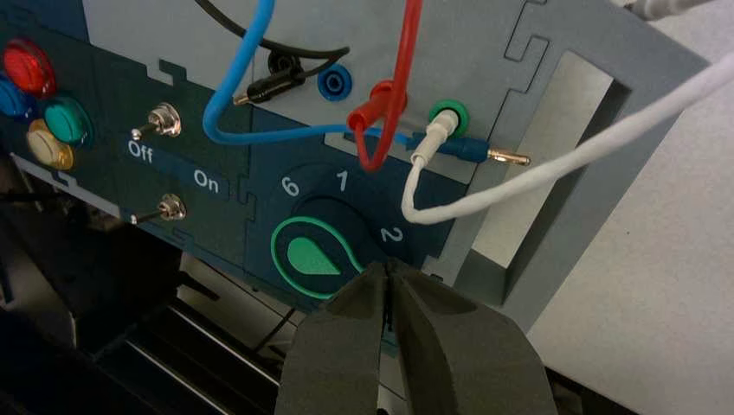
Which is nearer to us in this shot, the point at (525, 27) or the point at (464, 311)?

The point at (464, 311)

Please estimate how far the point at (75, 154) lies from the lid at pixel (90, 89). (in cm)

I'd need a view that shows the lid, and this one doesn't.

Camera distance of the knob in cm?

About 15.7 centimeters

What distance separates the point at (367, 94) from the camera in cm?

About 13.8 centimeters

